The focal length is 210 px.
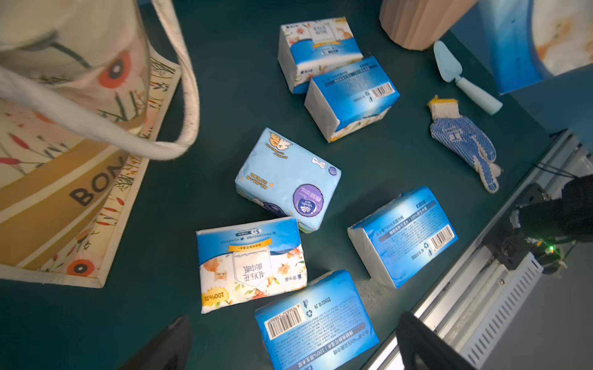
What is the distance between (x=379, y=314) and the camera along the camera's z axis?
0.328m

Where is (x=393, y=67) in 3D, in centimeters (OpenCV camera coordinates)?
(22.4, -26.8, 46.5)

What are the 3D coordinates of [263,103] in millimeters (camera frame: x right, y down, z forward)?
(-55, -160, 384)

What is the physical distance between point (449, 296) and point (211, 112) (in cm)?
50.9

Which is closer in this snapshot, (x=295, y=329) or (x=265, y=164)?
(x=295, y=329)

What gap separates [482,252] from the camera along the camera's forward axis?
389mm

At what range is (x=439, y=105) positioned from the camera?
446 mm

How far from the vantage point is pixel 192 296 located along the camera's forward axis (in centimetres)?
28.9

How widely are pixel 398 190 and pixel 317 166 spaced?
182 millimetres

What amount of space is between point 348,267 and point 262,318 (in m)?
0.161

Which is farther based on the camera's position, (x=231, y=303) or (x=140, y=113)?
(x=231, y=303)

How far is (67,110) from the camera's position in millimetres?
113

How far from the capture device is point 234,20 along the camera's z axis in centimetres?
41.9

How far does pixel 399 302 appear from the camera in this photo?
13.36 inches

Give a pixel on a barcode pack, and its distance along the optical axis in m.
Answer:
[316,323], 0.245 m

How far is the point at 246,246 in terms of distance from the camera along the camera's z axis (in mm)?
251

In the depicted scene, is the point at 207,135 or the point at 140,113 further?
the point at 207,135

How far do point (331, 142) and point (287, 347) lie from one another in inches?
12.09
